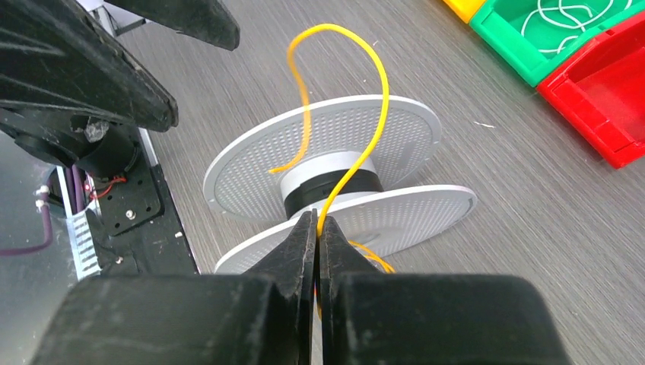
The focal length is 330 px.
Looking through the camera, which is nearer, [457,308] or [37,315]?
[457,308]

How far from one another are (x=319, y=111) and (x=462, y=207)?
0.398 feet

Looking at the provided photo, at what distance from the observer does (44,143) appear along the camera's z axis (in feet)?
0.993

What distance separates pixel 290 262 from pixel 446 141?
346 millimetres

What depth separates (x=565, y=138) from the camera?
377 millimetres

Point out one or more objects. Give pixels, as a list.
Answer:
- yellow wire [386,91]

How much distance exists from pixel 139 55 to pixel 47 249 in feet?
0.982

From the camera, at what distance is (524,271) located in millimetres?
327

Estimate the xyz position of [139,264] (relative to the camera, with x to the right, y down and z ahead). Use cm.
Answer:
(-21.0, 9.2, 37.1)

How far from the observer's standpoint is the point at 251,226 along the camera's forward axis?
0.376m

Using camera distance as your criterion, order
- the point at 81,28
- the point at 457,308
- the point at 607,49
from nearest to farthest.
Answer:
1. the point at 457,308
2. the point at 81,28
3. the point at 607,49

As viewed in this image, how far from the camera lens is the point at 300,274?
0.079 meters

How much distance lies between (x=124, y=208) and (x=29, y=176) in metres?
0.162

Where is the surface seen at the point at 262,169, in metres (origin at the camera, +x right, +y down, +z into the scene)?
(-0.044, -0.010, 0.236)

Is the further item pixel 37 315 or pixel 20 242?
pixel 20 242

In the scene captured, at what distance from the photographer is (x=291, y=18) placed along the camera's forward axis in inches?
19.50

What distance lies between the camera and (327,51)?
0.463 metres

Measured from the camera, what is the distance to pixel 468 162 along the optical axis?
0.378m
